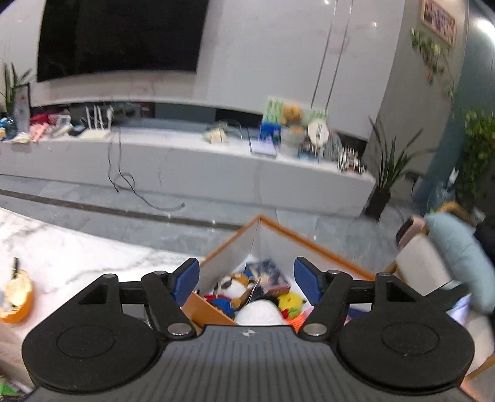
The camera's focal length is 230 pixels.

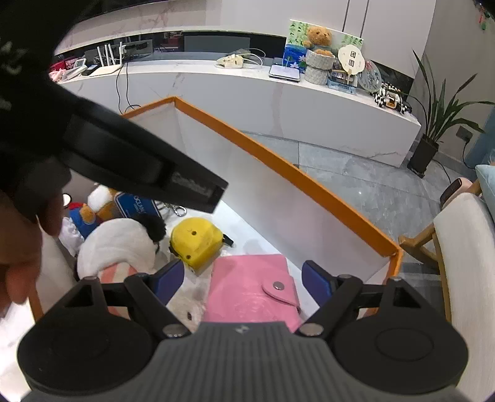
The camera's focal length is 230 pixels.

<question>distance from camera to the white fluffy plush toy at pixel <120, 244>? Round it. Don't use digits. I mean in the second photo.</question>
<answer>seventeen centimetres</answer>
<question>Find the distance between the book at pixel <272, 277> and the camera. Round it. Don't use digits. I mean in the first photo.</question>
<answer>forty-one centimetres</answer>
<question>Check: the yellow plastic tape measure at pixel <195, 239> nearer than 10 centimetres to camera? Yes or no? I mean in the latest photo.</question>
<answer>no</answer>
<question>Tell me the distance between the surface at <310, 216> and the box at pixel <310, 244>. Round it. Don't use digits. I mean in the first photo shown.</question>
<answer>one hundred three centimetres</answer>
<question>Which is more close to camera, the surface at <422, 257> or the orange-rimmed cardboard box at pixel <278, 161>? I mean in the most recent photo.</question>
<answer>the orange-rimmed cardboard box at pixel <278, 161></answer>
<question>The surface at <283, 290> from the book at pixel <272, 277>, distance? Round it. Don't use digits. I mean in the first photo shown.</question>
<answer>three centimetres</answer>
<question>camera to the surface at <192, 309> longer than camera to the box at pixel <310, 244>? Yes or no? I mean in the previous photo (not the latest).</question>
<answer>no</answer>
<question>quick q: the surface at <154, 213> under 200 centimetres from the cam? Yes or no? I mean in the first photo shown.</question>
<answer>yes</answer>
